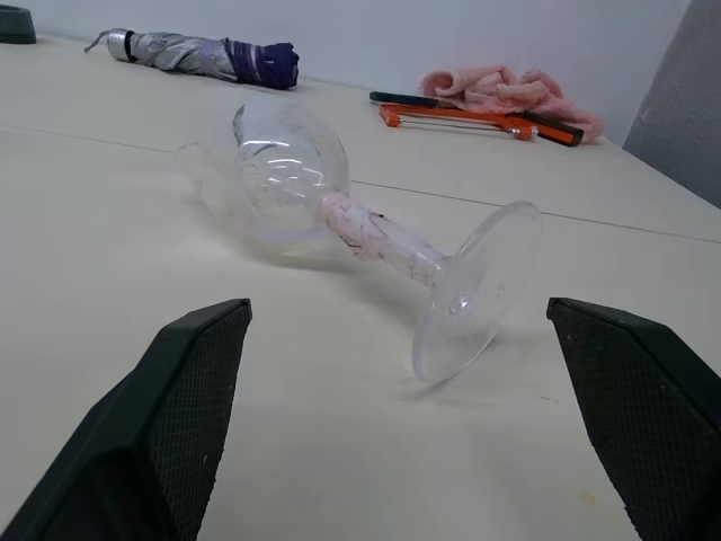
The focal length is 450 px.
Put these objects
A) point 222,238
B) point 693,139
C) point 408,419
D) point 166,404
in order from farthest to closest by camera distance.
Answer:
point 693,139 → point 222,238 → point 408,419 → point 166,404

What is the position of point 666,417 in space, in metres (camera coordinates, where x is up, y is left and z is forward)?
(-0.022, -0.046, 0.065)

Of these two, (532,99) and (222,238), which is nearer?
(222,238)

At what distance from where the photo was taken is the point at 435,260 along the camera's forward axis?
17.5 centimetres

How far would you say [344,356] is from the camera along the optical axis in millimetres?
168

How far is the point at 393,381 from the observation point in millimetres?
161

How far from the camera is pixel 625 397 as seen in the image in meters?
0.075

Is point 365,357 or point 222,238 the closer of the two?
point 365,357

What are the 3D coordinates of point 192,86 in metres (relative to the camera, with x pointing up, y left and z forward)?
(0.212, 0.186, 0.506)

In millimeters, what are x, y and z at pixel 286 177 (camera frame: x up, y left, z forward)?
(44, 32, 209)

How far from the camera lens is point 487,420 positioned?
150mm

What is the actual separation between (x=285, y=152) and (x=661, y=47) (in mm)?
690

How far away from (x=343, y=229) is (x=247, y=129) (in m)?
0.073

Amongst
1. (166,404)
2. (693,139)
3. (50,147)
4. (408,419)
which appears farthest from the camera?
(693,139)

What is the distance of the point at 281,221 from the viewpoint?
0.707 feet

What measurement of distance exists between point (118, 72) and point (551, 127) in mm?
530

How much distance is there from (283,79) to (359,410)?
502 mm

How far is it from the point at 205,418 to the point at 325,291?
0.129m

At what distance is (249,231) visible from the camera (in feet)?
0.725

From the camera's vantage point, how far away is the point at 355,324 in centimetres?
18.5

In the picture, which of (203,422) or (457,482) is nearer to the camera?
(203,422)

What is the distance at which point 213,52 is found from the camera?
54.1 centimetres

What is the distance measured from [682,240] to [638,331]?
336 mm
